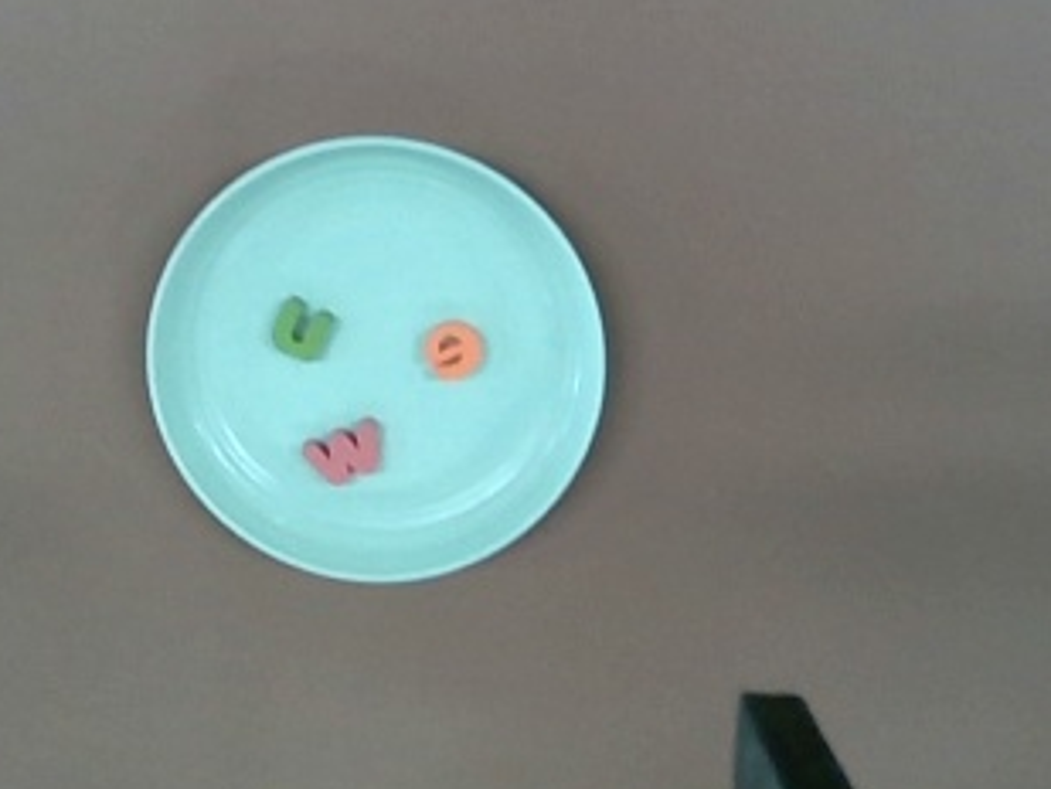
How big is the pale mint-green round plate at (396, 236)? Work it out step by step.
Actual size ≈ 19.8 cm
Edges: (147, 358), (603, 358)
Size in the image = 603 - 147 = 456 px
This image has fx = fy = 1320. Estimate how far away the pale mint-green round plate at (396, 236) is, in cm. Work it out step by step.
Depth = focal length * actual size / size in the image = 1320 * 19.8 / 456 = 57.3 cm
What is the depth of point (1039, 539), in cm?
59.5
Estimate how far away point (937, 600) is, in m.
0.602
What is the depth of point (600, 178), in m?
0.574
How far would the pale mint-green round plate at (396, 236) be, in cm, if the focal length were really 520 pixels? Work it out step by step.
Depth = focal length * actual size / size in the image = 520 * 19.8 / 456 = 22.6 cm
